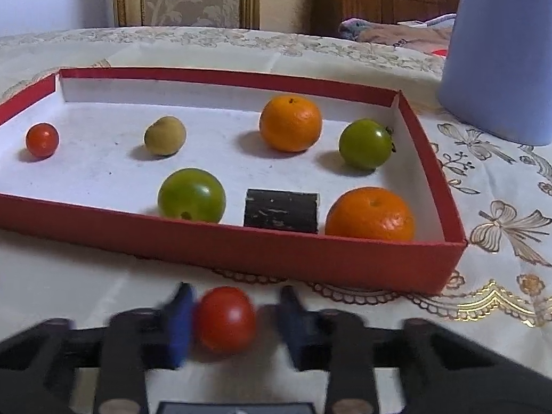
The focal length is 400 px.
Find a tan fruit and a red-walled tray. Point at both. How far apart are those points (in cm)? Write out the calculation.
Tan fruit: pixel (164, 135), depth ≈ 26.1 cm
Red-walled tray: pixel (193, 242), depth ≈ 17.3 cm
Offset across the image ≈ 6.8 cm
Depth offset = 26.1 - 17.3 = 8.8 cm
Distance = sqrt(offset across the image^2 + depth offset^2) = sqrt(6.8^2 + 8.8^2) = 11.1 cm
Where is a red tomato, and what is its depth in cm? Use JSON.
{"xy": [225, 317], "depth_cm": 12.7}
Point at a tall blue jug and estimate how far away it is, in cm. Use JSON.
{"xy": [519, 26], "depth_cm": 27.5}
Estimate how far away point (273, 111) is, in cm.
26.5
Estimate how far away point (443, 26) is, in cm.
120.7
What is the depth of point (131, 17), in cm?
89.2
